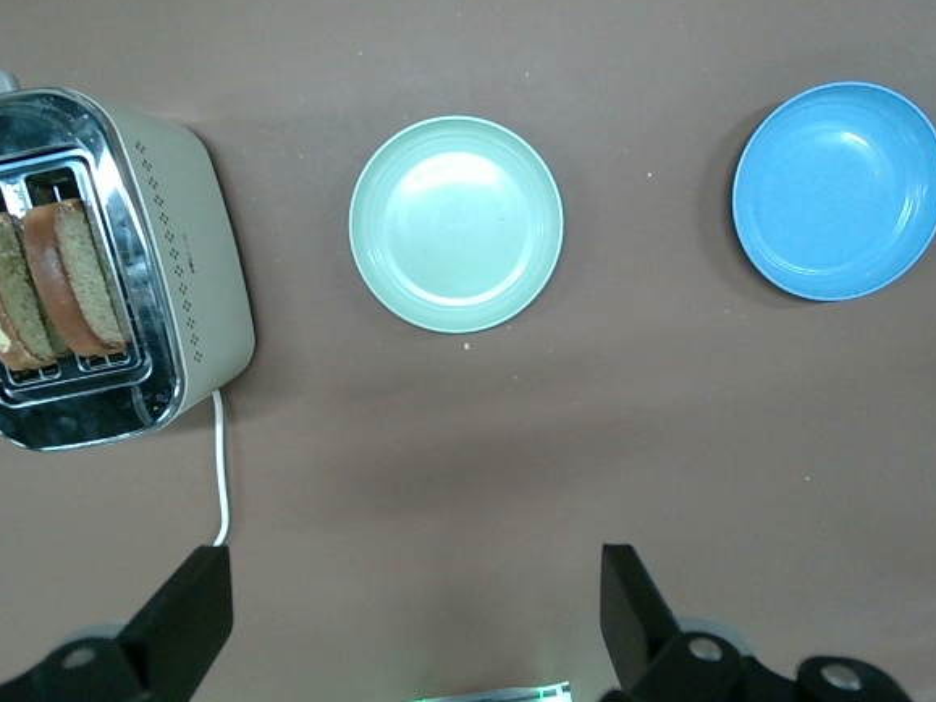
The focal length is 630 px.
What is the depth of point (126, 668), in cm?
10.1
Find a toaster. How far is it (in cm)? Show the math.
Pixel: (16, 151)
Edges: (42, 88), (129, 438)
Span in pixels = sqrt((129 - 42)^2 + (438 - 88)^2) = 361 px
Real span: about 24.7 cm
Depth = focal length * real span / span in pixels = 630 * 24.7 / 361 = 43.1 cm
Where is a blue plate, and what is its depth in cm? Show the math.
Pixel: (843, 175)
Edges: (839, 83), (839, 300)
Span in pixels = 300 - 83 = 217 px
Real span: about 19.7 cm
Depth = focal length * real span / span in pixels = 630 * 19.7 / 217 = 57.2 cm
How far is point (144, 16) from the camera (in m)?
0.573
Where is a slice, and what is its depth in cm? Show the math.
Pixel: (62, 253)
Edges: (45, 205), (97, 355)
Span in pixels = sqrt((97 - 45)^2 + (355 - 205)^2) = 159 px
Real span: about 10.1 cm
Depth = focal length * real span / span in pixels = 630 * 10.1 / 159 = 40.0 cm
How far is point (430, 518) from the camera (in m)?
0.655
